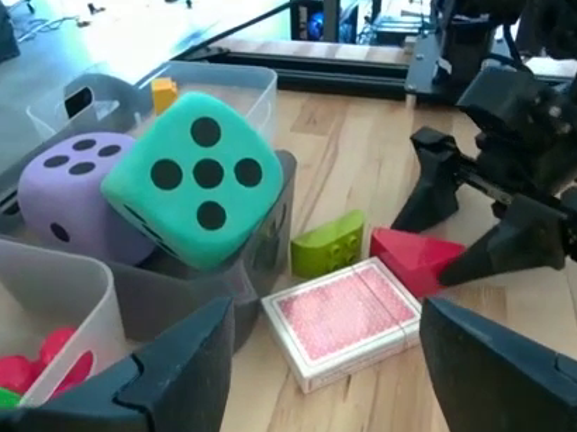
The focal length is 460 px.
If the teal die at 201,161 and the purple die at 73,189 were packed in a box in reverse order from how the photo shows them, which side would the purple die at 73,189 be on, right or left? right
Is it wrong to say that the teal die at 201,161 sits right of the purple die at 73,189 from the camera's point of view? no
